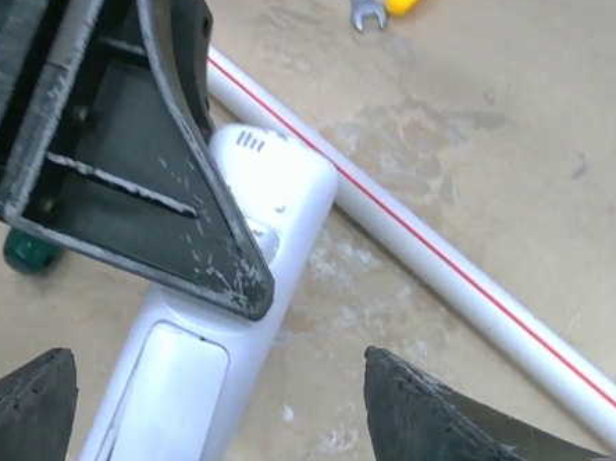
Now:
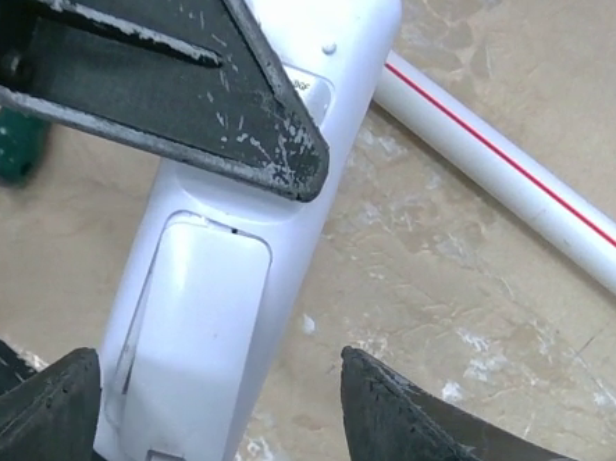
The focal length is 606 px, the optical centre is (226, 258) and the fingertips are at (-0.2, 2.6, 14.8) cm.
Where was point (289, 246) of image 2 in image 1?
[244, 353]
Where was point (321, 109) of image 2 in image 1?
[272, 251]
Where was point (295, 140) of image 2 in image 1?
[249, 275]
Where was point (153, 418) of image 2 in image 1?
out of view
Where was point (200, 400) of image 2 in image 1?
out of view
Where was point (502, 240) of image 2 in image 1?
[463, 347]
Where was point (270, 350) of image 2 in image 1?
[228, 437]
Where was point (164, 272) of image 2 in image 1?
[146, 367]
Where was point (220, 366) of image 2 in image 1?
[184, 446]
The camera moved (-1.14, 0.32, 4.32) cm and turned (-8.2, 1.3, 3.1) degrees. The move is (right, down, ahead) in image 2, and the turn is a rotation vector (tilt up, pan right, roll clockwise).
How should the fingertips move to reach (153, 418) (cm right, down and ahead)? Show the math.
In image 1: out of view, so can't triangulate
Depth: about 15.0 cm
Right of the camera = (x - centre x) * depth / focal length = (153 - 226) * 15.0 / 606 = -1.8 cm
Down from the camera = (y - centre y) * depth / focal length = (418 - 258) * 15.0 / 606 = 4.0 cm
Offset = (right, down, depth) - fingertips = (-1.8, 4.0, 15.0) - (-0.2, 2.6, 14.8) = (-1.6, 1.4, 0.2) cm
Between the fingers? maybe
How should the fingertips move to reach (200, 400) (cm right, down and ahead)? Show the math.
In image 1: out of view, so can't triangulate
Depth: about 14.9 cm
Right of the camera = (x - centre x) * depth / focal length = (200 - 226) * 14.9 / 606 = -0.6 cm
Down from the camera = (y - centre y) * depth / focal length = (400 - 258) * 14.9 / 606 = 3.5 cm
Offset = (right, down, depth) - fingertips = (-0.6, 3.5, 14.9) - (-0.2, 2.6, 14.8) = (-0.4, 0.9, 0.1) cm
Between the fingers? yes
